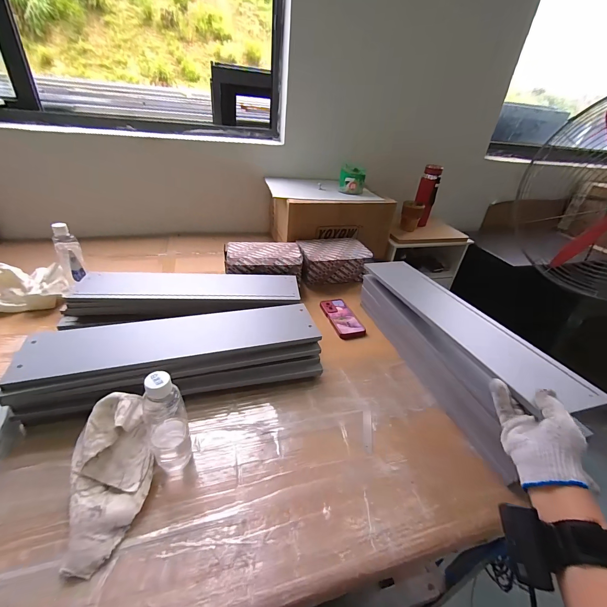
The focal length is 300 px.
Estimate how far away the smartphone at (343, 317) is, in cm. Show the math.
Edge pixels: (327, 300), (356, 338)
Real span across the view ≈ 14.1 cm
Span in the image = √((356 - 327)² + (338 - 300)²) = 48 px
Distance = focal length × real span / span in the image = 300 × 14.1 / 48 = 88.1 cm
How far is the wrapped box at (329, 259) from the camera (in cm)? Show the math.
Edge pixels: (303, 262), (372, 258)
Real span across the view ≈ 25.2 cm
Span in the image = √((372 - 303)² + (262 - 258)²) = 69 px
Distance = focal length × real span / span in the image = 300 × 25.2 / 69 = 109.6 cm
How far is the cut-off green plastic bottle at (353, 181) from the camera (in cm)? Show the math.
Edge pixels: (351, 166), (351, 194)
Real span across the view ≈ 11.6 cm
Span in the image = 194 - 166 = 28 px
Distance = focal length × real span / span in the image = 300 × 11.6 / 28 = 124.3 cm
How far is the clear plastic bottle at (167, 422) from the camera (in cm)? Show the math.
Edge pixels: (159, 371), (176, 472)
Real span across the view ≈ 15.5 cm
Span in the image = √((176 - 159)² + (472 - 371)²) = 102 px
Distance = focal length × real span / span in the image = 300 × 15.5 / 102 = 45.6 cm
